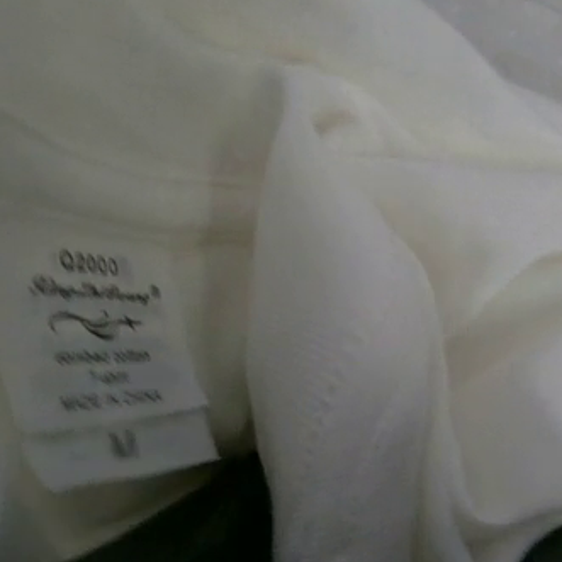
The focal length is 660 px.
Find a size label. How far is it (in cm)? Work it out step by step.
Location: (111, 364)
Endpoints: (61, 224), (127, 477)
Span in the image = √((127 − 61)² + (477 − 224)²) = 261 px
Actual span ≈ 4.2 cm
Depth = focal length × actual span / span in the image = 660 × 4.2 / 261 = 10.6 cm
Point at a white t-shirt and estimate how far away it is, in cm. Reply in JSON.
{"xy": [391, 294], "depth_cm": 8.8}
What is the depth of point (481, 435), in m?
0.093
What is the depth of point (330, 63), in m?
0.102
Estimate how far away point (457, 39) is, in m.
0.103
